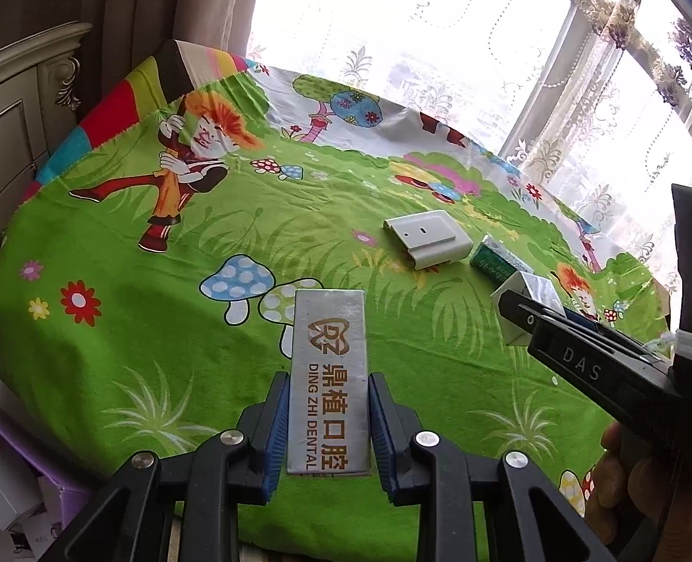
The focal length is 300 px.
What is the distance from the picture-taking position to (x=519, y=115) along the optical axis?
530mm

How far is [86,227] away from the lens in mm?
167

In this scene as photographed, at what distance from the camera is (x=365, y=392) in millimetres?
108

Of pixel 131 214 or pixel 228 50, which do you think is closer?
pixel 131 214

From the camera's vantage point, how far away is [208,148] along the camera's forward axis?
314 mm

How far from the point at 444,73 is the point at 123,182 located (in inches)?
22.72

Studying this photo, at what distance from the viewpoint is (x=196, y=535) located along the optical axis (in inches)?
1.43

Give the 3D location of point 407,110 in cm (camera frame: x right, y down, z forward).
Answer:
(12.0, -32.6, 50.7)

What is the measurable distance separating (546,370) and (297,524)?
26.2cm

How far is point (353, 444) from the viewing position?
96 millimetres

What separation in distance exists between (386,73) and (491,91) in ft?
0.747

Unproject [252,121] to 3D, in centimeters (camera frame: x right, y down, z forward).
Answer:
(-13.3, -23.6, 38.6)

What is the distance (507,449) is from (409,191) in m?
0.327

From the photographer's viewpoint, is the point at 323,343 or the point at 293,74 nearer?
the point at 323,343

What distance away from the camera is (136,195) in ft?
0.715

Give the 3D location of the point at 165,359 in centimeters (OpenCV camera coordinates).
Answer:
(-10.6, 4.5, 15.1)

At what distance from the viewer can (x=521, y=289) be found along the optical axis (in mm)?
173

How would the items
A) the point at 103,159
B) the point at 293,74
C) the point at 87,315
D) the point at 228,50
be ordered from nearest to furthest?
the point at 87,315 < the point at 103,159 < the point at 228,50 < the point at 293,74

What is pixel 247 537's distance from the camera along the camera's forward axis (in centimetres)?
10.4

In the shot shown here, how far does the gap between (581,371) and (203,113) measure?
42.0 centimetres

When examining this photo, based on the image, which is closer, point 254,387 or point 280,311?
point 254,387

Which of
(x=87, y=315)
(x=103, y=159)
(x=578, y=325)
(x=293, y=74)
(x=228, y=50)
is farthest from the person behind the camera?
(x=293, y=74)

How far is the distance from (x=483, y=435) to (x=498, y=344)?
0.303ft
